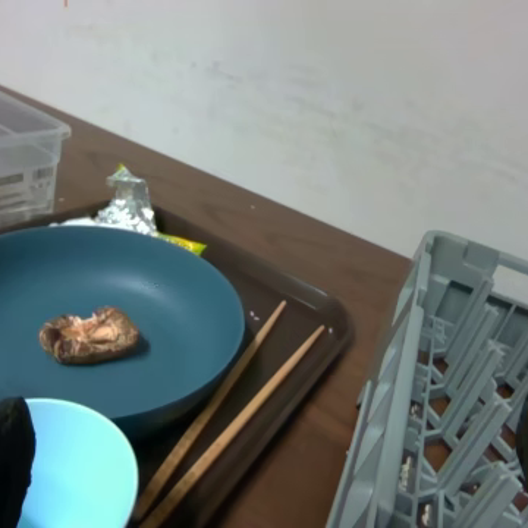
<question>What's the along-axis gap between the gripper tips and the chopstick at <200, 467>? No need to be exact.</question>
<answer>5 in</answer>
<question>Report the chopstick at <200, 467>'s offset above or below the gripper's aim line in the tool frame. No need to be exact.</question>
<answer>down 6 in</answer>
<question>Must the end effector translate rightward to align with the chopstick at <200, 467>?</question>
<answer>nope</answer>
